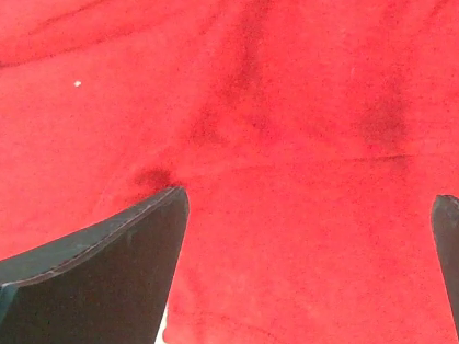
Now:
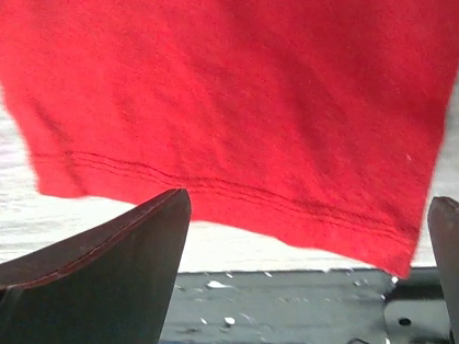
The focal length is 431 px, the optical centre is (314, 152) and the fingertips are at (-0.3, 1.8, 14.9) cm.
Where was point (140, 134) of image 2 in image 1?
[269, 307]
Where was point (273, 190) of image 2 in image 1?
out of view
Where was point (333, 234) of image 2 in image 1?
out of view
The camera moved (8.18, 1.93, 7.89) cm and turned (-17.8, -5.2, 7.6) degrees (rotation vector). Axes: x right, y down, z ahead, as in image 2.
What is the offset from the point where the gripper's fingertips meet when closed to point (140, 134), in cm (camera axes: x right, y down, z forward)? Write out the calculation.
Match in image 1: (269, 307)
Lens distortion: small
Without the rotation = (269, 307) rotated by (17.8, 5.2, -7.6) degrees = (321, 169)
Parallax in x = 321 - 140 = 181 px
Pixels from centre = 321 - 314 = 7 px
Depth = (focal length × move right - pixels from centre × move ahead) / parallax = (431 × 8.18 - 7 × 7.89) / 181 = (3525.58 - 55.23) / 181 = 3470.35 / 181 = 19.2 cm
Right of the camera = (x - centre x) × depth / focal length = (140 - 314) × 19.2 / 431 = -7.8 cm
Down from the camera = (y - centre y) × depth / focal length = (134 - 152) × 19.2 / 431 = -0.8 cm
Offset = (right, down, depth) - fingertips = (-7.8, -0.8, 19.2) - (-0.3, 1.8, 14.9) = (-7.5, -2.6, 4.3) cm
Would closing now pinch that exact spot? no
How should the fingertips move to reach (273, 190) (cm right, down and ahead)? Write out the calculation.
Match in image 1: out of view, so can't triangulate
Estimated depth ≈ 19.0 cm
Right of the camera = (x - centre x) × depth / focal length = (273 - 314) × 19.0 / 431 = -1.8 cm
Down from the camera = (y - centre y) × depth / focal length = (190 - 152) × 19.0 / 431 = 1.7 cm
Offset = (right, down, depth) - fingertips = (-1.8, 1.7, 19.0) - (-0.3, 1.8, 14.9) = (-1.5, -0.1, 4.1) cm
Would closing now pinch that exact spot? no
